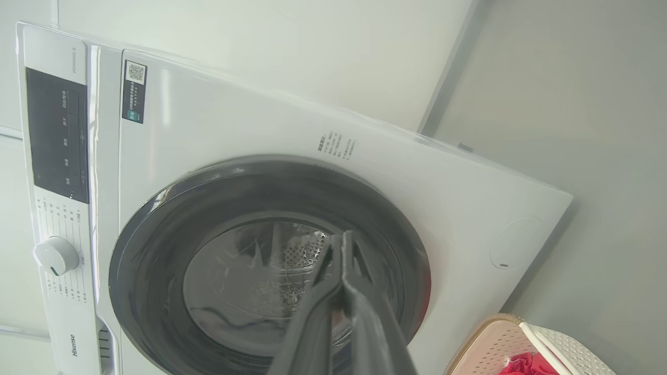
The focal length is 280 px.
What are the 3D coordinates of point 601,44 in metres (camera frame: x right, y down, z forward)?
(0.430, -0.231, 0.440)

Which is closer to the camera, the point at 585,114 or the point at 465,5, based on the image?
the point at 585,114

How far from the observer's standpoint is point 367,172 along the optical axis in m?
0.386

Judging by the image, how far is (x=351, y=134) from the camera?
364mm

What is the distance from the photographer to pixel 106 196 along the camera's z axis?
34.9 centimetres

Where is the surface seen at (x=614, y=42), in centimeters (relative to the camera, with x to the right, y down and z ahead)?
(43.1, -22.4, 41.7)

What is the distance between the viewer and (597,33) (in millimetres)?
448

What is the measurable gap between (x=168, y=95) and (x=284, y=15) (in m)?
0.630

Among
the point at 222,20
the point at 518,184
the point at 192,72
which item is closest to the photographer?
the point at 192,72

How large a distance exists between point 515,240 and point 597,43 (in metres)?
0.349

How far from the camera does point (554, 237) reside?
1.637ft

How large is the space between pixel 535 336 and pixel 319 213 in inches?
13.55

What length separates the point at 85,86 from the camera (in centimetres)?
31.2

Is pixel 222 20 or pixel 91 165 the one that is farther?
pixel 222 20

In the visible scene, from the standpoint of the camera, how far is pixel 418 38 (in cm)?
89.0

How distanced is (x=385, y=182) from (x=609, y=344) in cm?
42.1

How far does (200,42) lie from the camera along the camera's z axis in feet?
2.699

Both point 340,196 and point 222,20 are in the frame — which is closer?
point 340,196

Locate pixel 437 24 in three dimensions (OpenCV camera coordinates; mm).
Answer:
(318, -496, 885)

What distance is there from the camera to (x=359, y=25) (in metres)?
0.855

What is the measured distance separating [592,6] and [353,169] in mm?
496

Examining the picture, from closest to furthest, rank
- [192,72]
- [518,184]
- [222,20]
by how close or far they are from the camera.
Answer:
1. [192,72]
2. [518,184]
3. [222,20]
